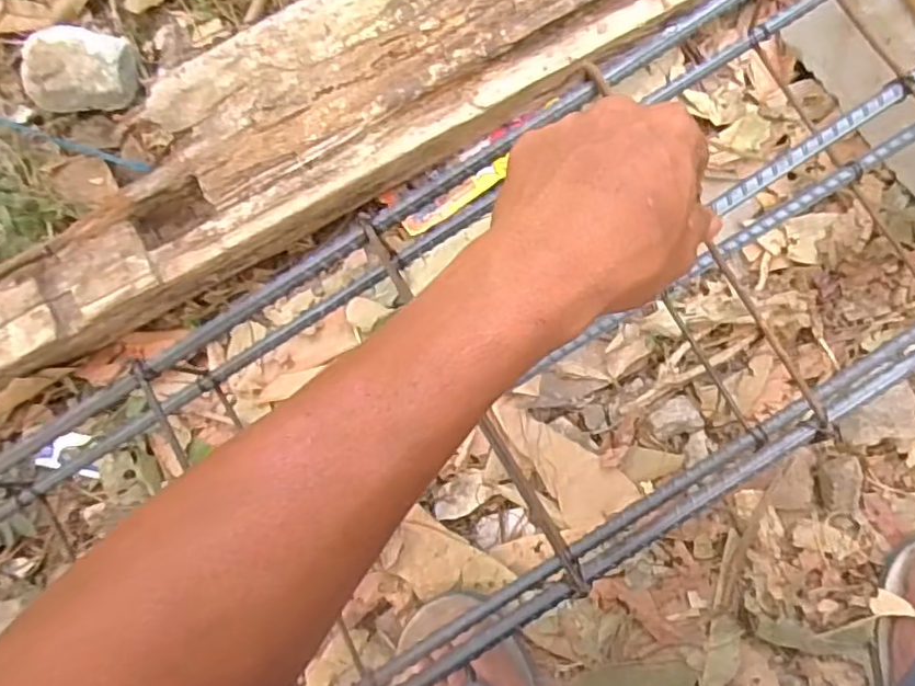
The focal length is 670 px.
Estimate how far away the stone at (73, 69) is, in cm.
55.8
